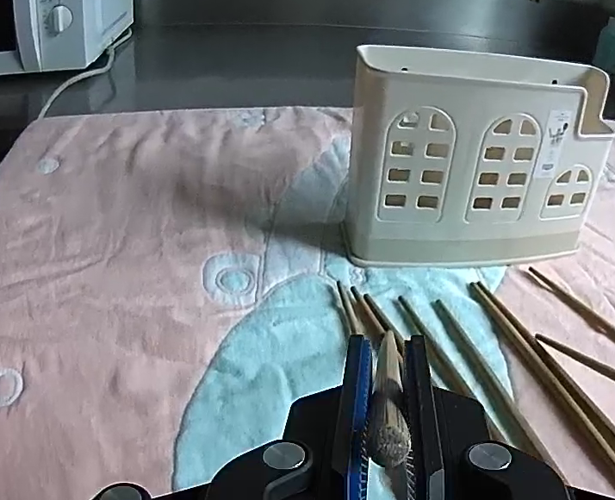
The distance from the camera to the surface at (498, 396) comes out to 28 cm.
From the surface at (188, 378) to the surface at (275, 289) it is 9 cm.
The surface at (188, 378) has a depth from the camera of 29 cm.
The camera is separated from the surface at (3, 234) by 38 cm.
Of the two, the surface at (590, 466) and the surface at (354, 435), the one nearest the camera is the surface at (354, 435).
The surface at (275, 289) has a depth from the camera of 35 cm.
